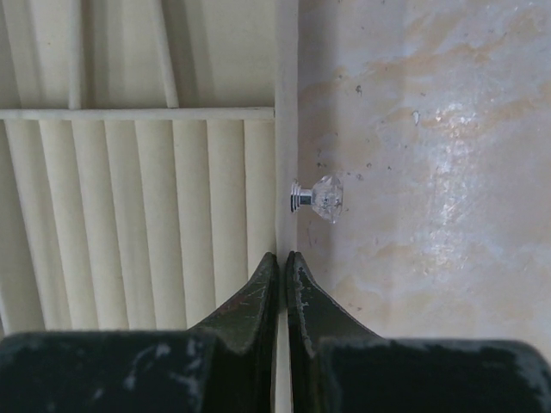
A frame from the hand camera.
Q: Let me know the depth of the point at (338,279).
A: approx. 20.7 centimetres
Q: The point at (443,235) is how far from the camera?
A: approx. 18.7 centimetres
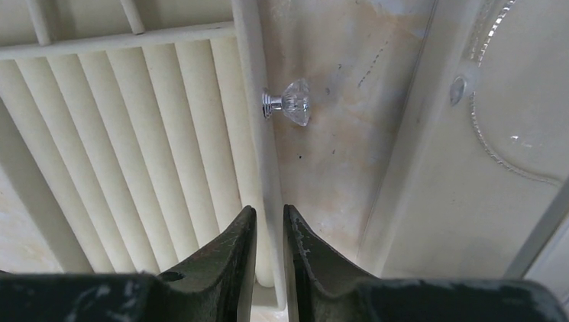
Q: Let me know the depth of the point at (434,101).
A: approx. 14.4 centimetres
Q: The point at (564,104) is how far from the camera?
A: approx. 13.8 centimetres
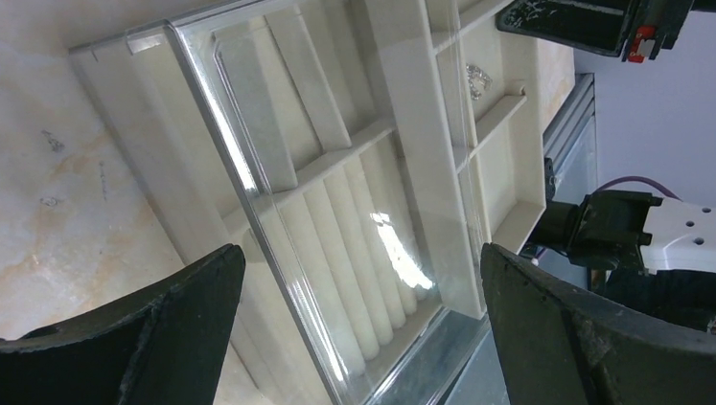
Q: Let me know the depth of the point at (477,7).
A: approx. 26.0 centimetres
Q: The point at (534,388) is how far from the camera?
A: approx. 10.3 centimetres
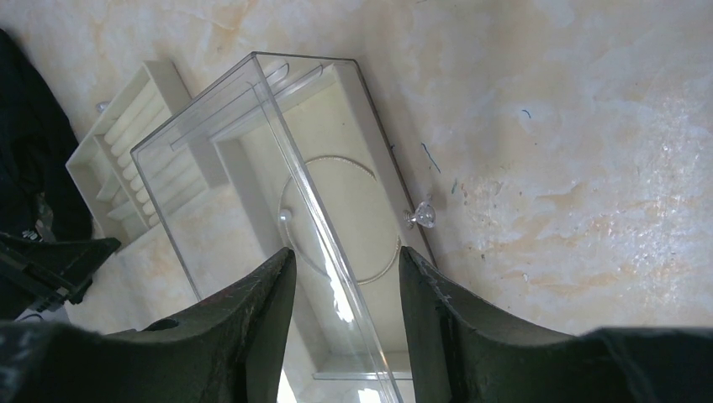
Q: Let me know the depth of the point at (22,108).
A: approx. 44.1 centimetres
Q: The point at (450,238) is how far from the camera?
A: approx. 26.4 centimetres
